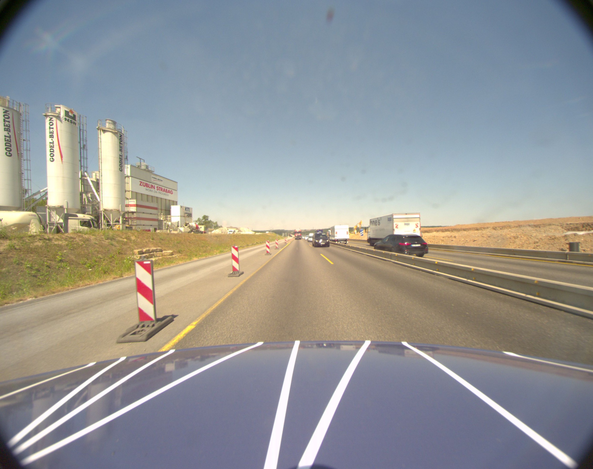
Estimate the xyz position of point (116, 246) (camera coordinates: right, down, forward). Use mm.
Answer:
(-12642, 696, 14531)

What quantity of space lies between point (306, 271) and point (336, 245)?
1723cm

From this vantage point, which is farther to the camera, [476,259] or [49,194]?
[49,194]

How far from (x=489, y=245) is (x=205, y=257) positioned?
25.3 m

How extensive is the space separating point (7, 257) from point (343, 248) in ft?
72.6

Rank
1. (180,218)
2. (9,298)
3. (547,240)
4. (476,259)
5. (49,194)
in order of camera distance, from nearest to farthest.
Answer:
(9,298) → (476,259) → (547,240) → (49,194) → (180,218)

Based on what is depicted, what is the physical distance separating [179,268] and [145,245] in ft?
25.6

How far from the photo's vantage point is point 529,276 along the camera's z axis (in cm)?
740

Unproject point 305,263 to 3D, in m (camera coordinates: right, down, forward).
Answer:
(0.50, 1.56, 12.44)

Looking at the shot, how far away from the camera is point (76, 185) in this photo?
92.8ft

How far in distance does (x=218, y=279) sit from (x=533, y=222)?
53751 millimetres

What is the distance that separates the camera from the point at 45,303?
5.93 m

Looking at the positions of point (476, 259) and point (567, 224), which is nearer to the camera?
point (476, 259)

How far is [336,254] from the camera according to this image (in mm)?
16802

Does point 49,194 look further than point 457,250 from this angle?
Yes

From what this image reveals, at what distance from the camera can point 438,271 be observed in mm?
7300

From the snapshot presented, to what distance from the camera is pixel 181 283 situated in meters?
7.86

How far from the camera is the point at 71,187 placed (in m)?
27.7

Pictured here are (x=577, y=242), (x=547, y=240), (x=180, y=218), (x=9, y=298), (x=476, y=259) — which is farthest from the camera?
(x=180, y=218)

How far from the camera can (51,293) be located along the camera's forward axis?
7.01m

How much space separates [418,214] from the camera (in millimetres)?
18297

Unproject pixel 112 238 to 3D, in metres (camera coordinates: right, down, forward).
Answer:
(-13.40, 0.11, 15.05)

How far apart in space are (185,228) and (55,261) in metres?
45.1
